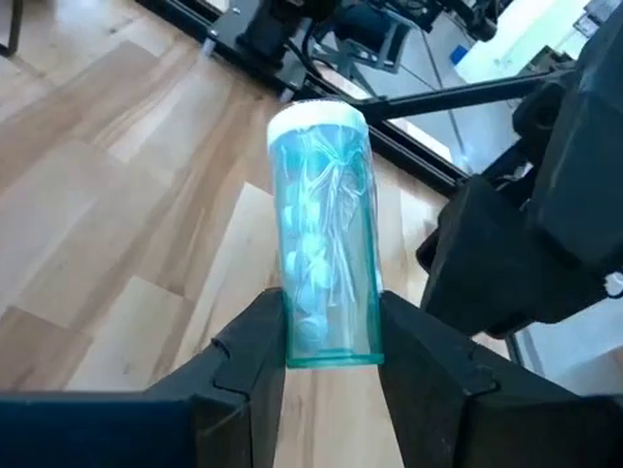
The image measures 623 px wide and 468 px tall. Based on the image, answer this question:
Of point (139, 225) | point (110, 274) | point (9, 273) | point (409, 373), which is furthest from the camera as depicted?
point (139, 225)

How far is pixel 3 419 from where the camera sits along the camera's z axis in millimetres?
33

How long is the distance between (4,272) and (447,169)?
0.56 m

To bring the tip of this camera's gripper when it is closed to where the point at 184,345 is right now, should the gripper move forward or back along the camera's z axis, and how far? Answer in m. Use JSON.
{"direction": "forward", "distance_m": 0.137}

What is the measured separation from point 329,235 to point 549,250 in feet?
0.28

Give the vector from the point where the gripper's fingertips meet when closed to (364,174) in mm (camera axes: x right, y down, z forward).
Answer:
(7, -35, 1)

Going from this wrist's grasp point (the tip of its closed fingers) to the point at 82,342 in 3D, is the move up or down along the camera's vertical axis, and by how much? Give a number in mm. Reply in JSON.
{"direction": "down", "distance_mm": 37}

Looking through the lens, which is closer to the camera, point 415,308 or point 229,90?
point 415,308

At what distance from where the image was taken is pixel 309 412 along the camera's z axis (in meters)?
0.26

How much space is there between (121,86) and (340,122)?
1.079 feet

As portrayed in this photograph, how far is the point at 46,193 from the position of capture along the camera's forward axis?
0.851 feet

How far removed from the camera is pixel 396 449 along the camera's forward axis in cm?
28.3

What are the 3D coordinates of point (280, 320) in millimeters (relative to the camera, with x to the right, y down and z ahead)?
(-6, 18, 86)

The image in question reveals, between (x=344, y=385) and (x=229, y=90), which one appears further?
(x=229, y=90)

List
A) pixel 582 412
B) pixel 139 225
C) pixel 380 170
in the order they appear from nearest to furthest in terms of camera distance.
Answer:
1. pixel 582 412
2. pixel 139 225
3. pixel 380 170

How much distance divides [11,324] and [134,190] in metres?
0.13

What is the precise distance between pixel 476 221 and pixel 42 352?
0.21 metres

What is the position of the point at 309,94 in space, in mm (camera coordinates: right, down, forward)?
(-3, -179, 543)

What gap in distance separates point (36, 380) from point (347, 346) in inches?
6.92

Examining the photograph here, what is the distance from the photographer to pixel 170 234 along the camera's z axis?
294mm

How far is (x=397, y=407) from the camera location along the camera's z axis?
87 millimetres

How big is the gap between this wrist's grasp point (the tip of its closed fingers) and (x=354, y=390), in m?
0.21

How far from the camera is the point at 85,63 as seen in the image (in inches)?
14.20

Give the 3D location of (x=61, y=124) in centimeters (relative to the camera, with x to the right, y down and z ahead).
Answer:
(-18.4, -8.1, 30.2)

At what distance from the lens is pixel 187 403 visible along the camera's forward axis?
0.03 metres

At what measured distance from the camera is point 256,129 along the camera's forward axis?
0.45m
